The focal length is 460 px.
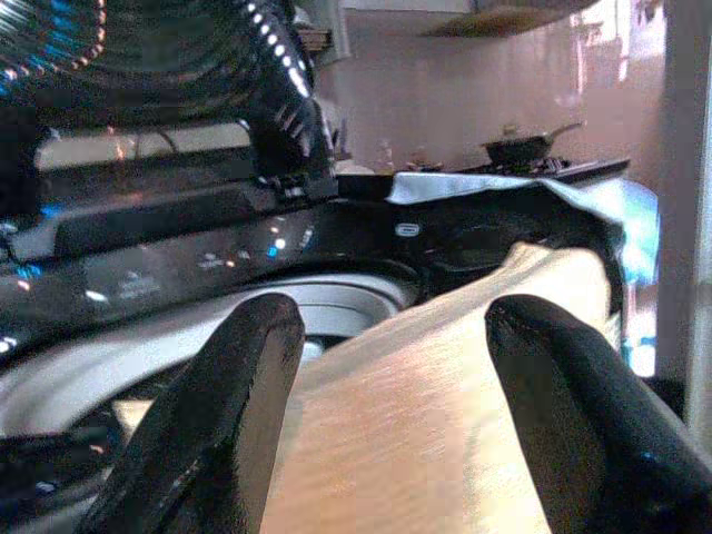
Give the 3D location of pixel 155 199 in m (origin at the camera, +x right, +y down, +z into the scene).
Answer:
(-0.235, -0.078, 0.519)

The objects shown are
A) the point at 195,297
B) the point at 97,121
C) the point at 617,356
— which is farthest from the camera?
the point at 195,297

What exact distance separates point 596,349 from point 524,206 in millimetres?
338

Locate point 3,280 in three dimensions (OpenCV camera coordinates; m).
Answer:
(-0.344, 0.012, 0.437)

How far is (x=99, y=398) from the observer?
52.1 centimetres

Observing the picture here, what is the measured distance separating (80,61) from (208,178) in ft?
0.560

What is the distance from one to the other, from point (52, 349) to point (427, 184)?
0.435 m

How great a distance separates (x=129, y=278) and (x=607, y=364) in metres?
0.533

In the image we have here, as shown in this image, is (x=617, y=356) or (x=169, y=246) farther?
(x=169, y=246)

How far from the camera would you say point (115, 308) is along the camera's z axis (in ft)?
1.665

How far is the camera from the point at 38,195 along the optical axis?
0.443m

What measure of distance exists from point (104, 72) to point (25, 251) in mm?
193

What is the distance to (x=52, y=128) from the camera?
41.9cm

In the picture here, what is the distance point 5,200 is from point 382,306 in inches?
16.76

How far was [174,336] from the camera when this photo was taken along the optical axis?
1.918ft

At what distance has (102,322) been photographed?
0.504 metres

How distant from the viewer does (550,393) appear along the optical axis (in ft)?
0.244

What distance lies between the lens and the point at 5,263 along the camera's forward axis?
0.438 meters

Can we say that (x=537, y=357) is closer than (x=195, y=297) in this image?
Yes

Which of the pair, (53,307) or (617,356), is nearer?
(617,356)

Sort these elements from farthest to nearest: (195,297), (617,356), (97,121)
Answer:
(195,297)
(97,121)
(617,356)

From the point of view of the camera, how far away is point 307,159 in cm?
57.2

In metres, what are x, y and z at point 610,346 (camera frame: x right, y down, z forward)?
(0.041, 0.013, 0.073)
